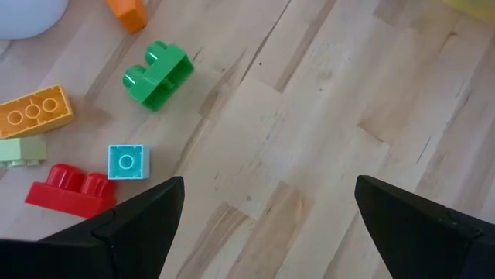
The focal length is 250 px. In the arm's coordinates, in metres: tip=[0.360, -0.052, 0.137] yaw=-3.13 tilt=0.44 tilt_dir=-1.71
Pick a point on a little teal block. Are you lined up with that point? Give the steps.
Little teal block: pixel (126, 162)
Spot straight below the gripper: (249, 172)
Offset right in the picture ~ -0.117 m
Offset up in the picture ~ 0.011 m
Picture right, in the arm's axes = (cos(yaw), sin(yaw)) = (cos(-3.13), sin(-3.13)) = (-1.000, -0.012)
Picture up, in the arm's axes = (-sin(yaw), cos(yaw)) = (0.012, -1.000)
Move = offset right * picture right + offset up * picture up = -0.117 * (-1.000, -0.012) + 0.011 * (0.012, -1.000) = (0.117, -0.010) m
New position = tip + move = (0.360, -0.052) + (0.117, -0.010) = (0.477, -0.062) m
Length of the move = sqrt(0.117**2 + (-0.010)**2) = 0.117 m
Lined up (within 0.02 m)? 0.117 >= 0.02, so no
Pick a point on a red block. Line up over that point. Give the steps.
Red block: pixel (69, 191)
Spot straight below the gripper: (249, 172)
Offset right in the picture ~ -0.162 m
Offset up in the picture ~ -0.014 m
Picture right, in the arm's axes = (cos(yaw), sin(yaw)) = (cos(-3.13), sin(-3.13)) = (-1.000, -0.012)
Picture up, in the arm's axes = (-sin(yaw), cos(yaw)) = (0.012, -1.000)
Move = offset right * picture right + offset up * picture up = -0.162 * (-1.000, -0.012) + (-0.014) * (0.012, -1.000) = (0.162, 0.016) m
New position = tip + move = (0.360, -0.052) + (0.162, 0.016) = (0.522, -0.036) m
Length of the move = sqrt(0.162**2 + 0.016**2) = 0.163 m
Lined up before moving (within 0.02 m)? 0.163 >= 0.02, so no
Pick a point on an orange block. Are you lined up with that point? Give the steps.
Orange block: pixel (34, 111)
Spot straight below the gripper: (249, 172)
Offset right in the picture ~ -0.206 m
Offset up in the picture ~ 0.059 m
Picture right, in the arm's axes = (cos(yaw), sin(yaw)) = (cos(-3.13), sin(-3.13)) = (-1.000, -0.012)
Picture up, in the arm's axes = (-sin(yaw), cos(yaw)) = (0.012, -1.000)
Move = offset right * picture right + offset up * picture up = -0.206 * (-1.000, -0.012) + 0.059 * (0.012, -1.000) = (0.207, -0.057) m
New position = tip + move = (0.360, -0.052) + (0.207, -0.057) = (0.567, -0.109) m
Length of the move = sqrt(0.207**2 + (-0.057)**2) = 0.215 m
Lined up (within 0.02 m)? 0.215 >= 0.02, so no
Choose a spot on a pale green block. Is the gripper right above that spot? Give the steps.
Pale green block: pixel (22, 149)
Spot straight below the gripper: (249, 172)
Offset right in the picture ~ -0.205 m
Offset up in the picture ~ 0.022 m
Picture right, in the arm's axes = (cos(yaw), sin(yaw)) = (cos(-3.13), sin(-3.13)) = (-1.000, -0.012)
Picture up, in the arm's axes = (-sin(yaw), cos(yaw)) = (0.012, -1.000)
Move = offset right * picture right + offset up * picture up = -0.205 * (-1.000, -0.012) + 0.022 * (0.012, -1.000) = (0.205, -0.020) m
New position = tip + move = (0.360, -0.052) + (0.205, -0.020) = (0.565, -0.072) m
Length of the move = sqrt(0.205**2 + (-0.020)**2) = 0.206 m
Lined up (within 0.02 m)? 0.206 >= 0.02, so no
